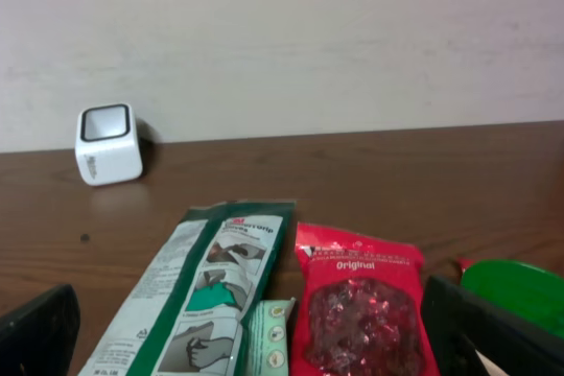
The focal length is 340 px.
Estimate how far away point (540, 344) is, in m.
0.06
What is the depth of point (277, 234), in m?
0.33
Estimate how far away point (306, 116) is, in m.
0.59
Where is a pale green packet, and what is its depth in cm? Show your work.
Pixel: (266, 351)
Edges: (248, 334), (286, 338)
Size in pixels = sqrt((286 - 248)**2 + (338 - 334)**2) = 38 px
Physical size ~ 2.7 cm
Distance = focal length * physical size / size in pixels = 340 * 2.7 / 38 = 24.2 cm
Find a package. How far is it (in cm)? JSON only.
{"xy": [174, 334], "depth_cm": 24.1}
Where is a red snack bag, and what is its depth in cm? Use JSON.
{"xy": [359, 334], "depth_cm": 23.4}
